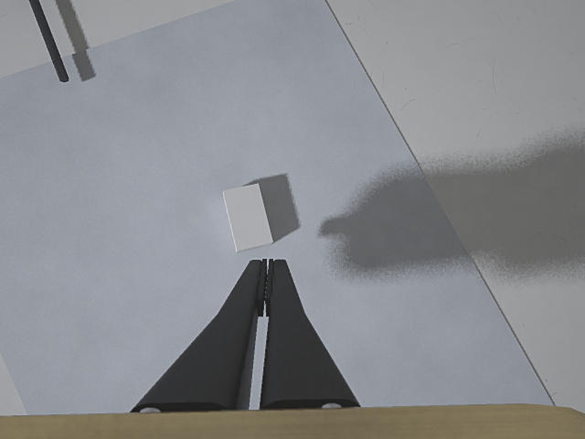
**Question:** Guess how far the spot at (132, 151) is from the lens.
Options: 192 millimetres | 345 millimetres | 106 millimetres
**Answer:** 192 millimetres

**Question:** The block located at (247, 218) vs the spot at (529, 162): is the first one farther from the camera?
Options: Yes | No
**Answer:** No

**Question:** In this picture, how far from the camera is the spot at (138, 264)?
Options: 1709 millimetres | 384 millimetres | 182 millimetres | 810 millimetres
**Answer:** 182 millimetres

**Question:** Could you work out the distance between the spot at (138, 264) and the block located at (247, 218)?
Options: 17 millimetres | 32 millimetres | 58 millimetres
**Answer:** 58 millimetres

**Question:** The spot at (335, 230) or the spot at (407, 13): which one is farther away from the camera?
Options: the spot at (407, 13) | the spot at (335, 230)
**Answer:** the spot at (407, 13)

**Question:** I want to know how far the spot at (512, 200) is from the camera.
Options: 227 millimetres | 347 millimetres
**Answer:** 227 millimetres

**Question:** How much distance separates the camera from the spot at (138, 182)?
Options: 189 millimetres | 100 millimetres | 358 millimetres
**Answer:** 189 millimetres

